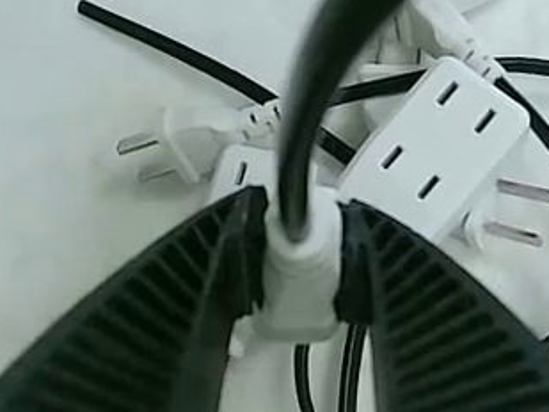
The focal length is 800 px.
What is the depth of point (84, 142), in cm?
26.2
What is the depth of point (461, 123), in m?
0.20
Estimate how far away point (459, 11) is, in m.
0.25
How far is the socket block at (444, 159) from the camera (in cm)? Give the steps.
True size ≈ 2.9 cm
Opposite edges: (390, 117), (484, 190)
Apparent size = √((484 - 390)² + (190 - 117)²) = 119 px
Distance from the camera = focal length · true size / apparent size = 800 · 2.9 / 119 = 19.5 cm
